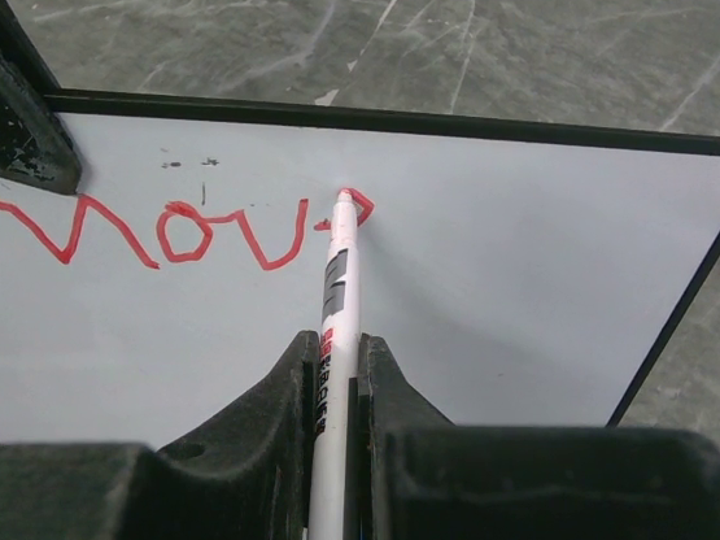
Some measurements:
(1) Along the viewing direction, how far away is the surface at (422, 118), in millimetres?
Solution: Seen from the camera, the surface at (422, 118) lies at a depth of 177 mm.
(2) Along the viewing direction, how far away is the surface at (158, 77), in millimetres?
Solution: Seen from the camera, the surface at (158, 77) lies at a depth of 376 mm.
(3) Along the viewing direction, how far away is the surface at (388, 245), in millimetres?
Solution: Seen from the camera, the surface at (388, 245) lies at a depth of 202 mm.
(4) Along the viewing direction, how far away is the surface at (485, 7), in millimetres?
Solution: Seen from the camera, the surface at (485, 7) lies at a depth of 440 mm.
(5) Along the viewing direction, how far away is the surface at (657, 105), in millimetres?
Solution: Seen from the camera, the surface at (657, 105) lies at a depth of 442 mm.
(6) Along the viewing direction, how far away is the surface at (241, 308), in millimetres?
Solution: Seen from the camera, the surface at (241, 308) lies at a depth of 215 mm.
